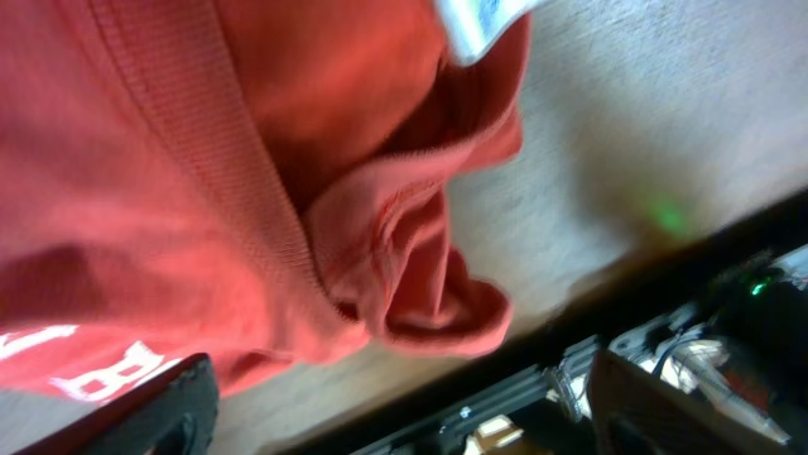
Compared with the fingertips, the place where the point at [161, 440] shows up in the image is lower.
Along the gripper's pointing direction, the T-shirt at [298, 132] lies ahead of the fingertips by 44 mm.
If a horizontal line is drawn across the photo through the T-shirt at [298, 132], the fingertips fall below it.
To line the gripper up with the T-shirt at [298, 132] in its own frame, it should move 29 mm to the left and 46 mm up.
